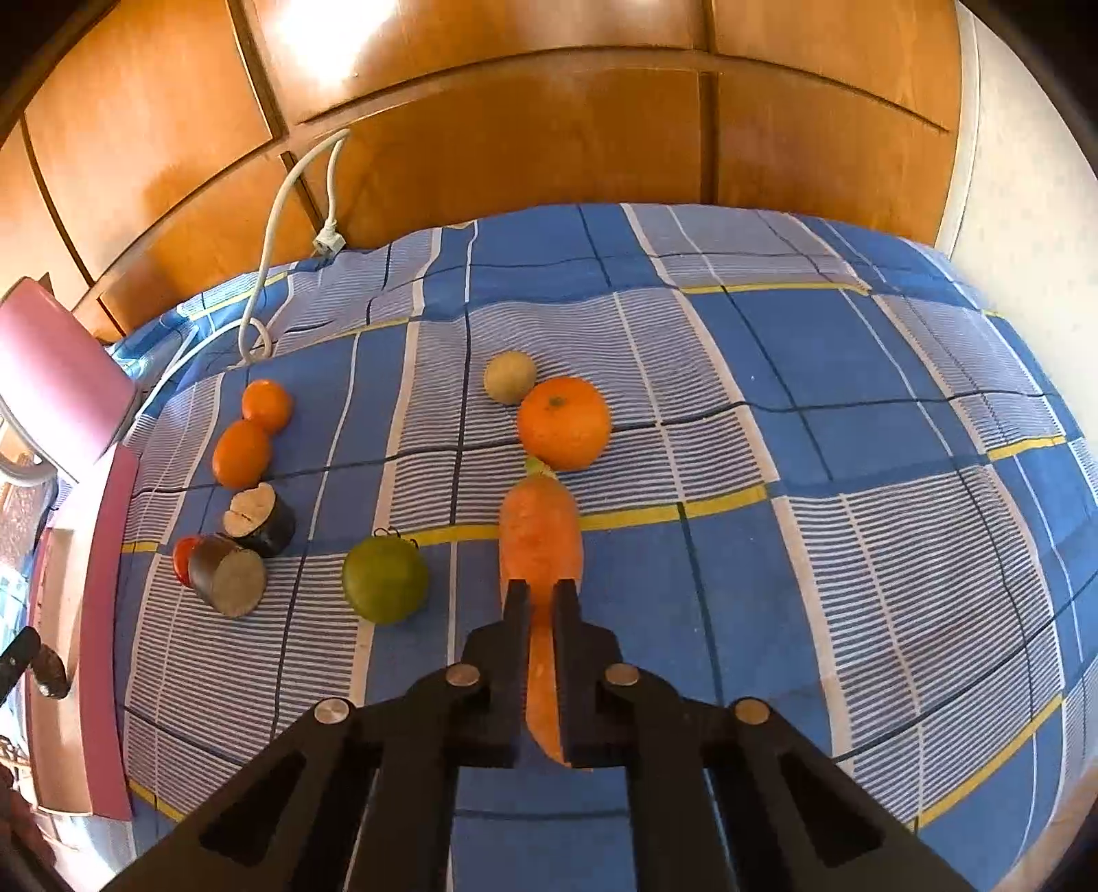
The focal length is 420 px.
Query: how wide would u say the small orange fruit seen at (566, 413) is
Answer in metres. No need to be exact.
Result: 0.04 metres
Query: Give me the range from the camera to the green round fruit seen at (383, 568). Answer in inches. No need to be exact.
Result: 6 inches
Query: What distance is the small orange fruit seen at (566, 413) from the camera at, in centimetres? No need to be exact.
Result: 16 centimetres
